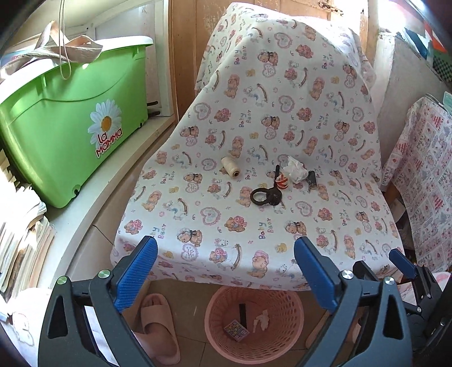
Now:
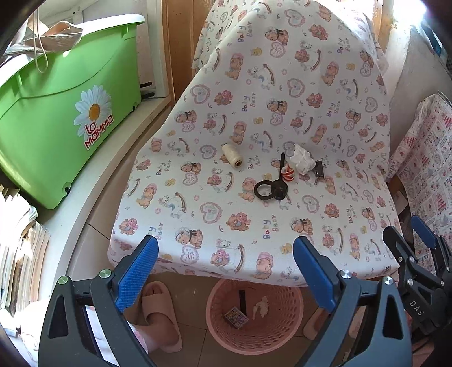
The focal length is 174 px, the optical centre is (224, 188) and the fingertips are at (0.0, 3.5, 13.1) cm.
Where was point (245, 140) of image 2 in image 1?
[243, 154]
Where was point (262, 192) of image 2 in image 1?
[257, 199]
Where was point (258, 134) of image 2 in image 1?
[255, 148]
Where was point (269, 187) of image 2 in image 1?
[264, 194]
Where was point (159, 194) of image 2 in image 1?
[163, 200]
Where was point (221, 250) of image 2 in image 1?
[219, 248]
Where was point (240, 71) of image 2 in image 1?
[237, 91]
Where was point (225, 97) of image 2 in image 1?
[224, 114]
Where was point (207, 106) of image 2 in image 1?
[208, 122]
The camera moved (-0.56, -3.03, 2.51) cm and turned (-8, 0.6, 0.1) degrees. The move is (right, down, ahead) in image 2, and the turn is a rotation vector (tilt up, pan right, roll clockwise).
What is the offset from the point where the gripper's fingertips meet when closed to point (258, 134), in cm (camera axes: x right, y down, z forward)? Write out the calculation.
In image 1: (255, 148)
Lens distortion: too large to triangulate
Depth by eye: about 32.5 cm
Right of the camera: about 6.7 cm
Down from the camera: about -10.5 cm
Offset = (right, down, depth) - fingertips = (6.7, -10.5, 32.5) - (0.0, 3.5, 13.1) = (6.7, -14.0, 19.4) cm
Would the fingertips close on that exact spot? no
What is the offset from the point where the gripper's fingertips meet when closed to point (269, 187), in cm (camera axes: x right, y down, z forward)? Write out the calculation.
In image 1: (264, 194)
Lens distortion: small
Without the rotation = (264, 194) rotated by (8, -0.6, -0.1) degrees = (262, 170)
Disparity in y = 170 - 187 = -17 px
Pixels from centre = 170 - 188 = -18 px
Depth = (focal length * move down - pixels from centre * move ahead) / disparity = (174 * (-3.03) - (-18) * 2.51) / (-17) = (-527.22 - (-45.18)) / (-17) = -482.04 / (-17) = 28.4 cm
Right of the camera: about 7.5 cm
Down from the camera: about -0.2 cm
Offset = (right, down, depth) - fingertips = (7.5, -0.2, 28.4) - (0.0, 3.5, 13.1) = (7.5, -3.7, 15.3) cm
Would the fingertips close on that exact spot? no
